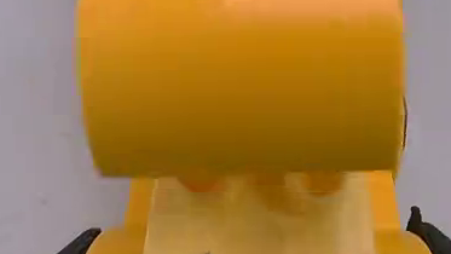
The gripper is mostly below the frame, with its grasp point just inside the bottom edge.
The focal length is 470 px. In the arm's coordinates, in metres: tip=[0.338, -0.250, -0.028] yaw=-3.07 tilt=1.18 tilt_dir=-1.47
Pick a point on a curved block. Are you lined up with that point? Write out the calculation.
Curved block: pixel (238, 64)
Going straight down, the gripper lands at: (258, 252)
Offset right in the image ≈ 0.003 m
Offset up in the image ≈ -0.004 m
Image right, in the arm's axes = (cos(yaw), sin(yaw)) = (cos(-3.07), sin(-3.07)) = (-0.997, -0.072)
Image up, in the arm's axes = (-sin(yaw), cos(yaw)) = (0.072, -0.997)
Move = offset right × image right + offset up × image up = 0.003 × (-0.997, -0.072) + (-0.004) × (0.072, -0.997) = (-0.003, 0.004) m
Goal = tip + move = (0.338, -0.250) + (-0.003, 0.004) = (0.335, -0.246) m
Length of the move = √((-0.003)² + 0.004²) = 0.005 m
Lined up (within 0.02 m)? 0.005 < 0.02, so yes
